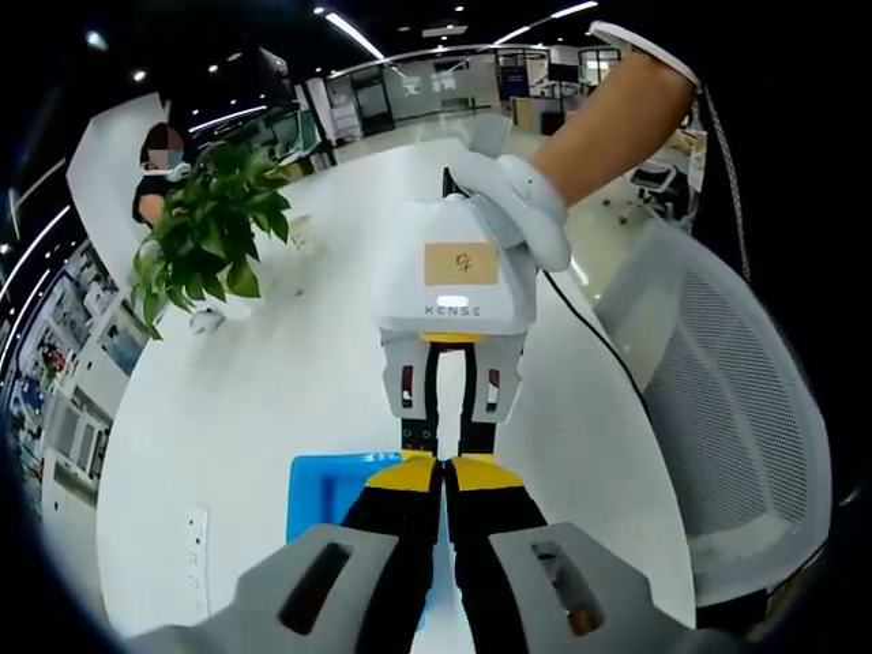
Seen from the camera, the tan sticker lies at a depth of 0.099 m.
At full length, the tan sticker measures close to 0.025 m.
